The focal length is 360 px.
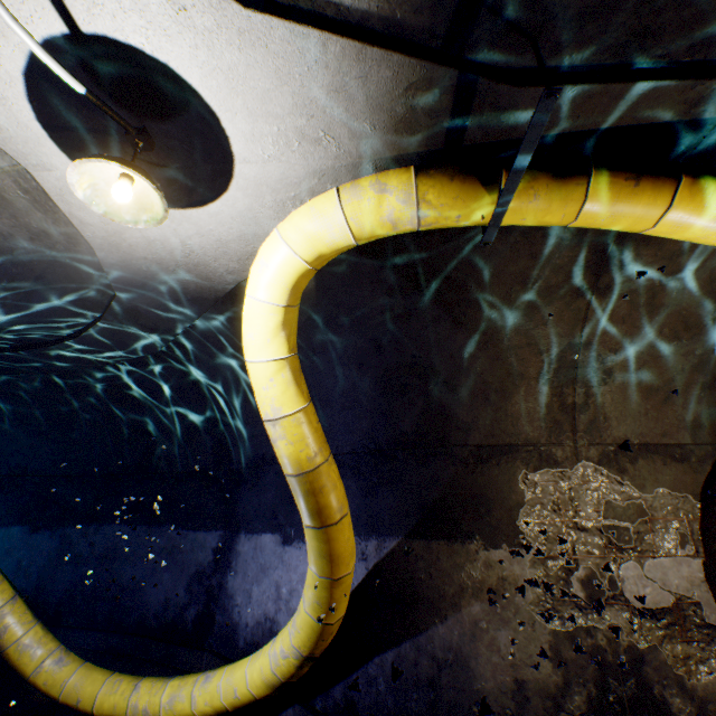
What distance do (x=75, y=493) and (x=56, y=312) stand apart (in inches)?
191

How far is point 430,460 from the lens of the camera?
3818 millimetres

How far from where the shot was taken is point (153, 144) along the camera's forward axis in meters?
2.25

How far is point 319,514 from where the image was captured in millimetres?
2924

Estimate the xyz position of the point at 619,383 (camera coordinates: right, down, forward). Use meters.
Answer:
(2.68, 0.26, 3.67)

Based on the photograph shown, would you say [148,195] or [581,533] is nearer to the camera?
[148,195]

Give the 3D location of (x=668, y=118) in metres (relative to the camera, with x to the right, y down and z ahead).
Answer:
(1.83, -1.42, 2.11)

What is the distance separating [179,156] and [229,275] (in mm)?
1312

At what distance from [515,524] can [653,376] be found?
2.07 m

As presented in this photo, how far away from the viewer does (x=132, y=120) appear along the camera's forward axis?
2.13 meters

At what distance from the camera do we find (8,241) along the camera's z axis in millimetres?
2961

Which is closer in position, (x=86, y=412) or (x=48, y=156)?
(x=48, y=156)

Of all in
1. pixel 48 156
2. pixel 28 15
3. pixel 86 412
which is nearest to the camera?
pixel 28 15

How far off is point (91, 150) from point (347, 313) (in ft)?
7.68

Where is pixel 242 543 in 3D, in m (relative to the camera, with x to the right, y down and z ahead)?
(-1.76, 2.81, 5.43)

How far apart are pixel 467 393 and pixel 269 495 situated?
3332 millimetres

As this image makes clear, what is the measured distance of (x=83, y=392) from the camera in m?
6.68

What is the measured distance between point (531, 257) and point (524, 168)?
1.33 m

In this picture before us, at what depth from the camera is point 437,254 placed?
3211 mm

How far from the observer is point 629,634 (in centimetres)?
316

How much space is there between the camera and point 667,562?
3.35 m

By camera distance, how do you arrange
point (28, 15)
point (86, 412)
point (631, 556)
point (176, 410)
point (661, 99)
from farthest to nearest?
point (86, 412) > point (176, 410) > point (631, 556) > point (661, 99) > point (28, 15)
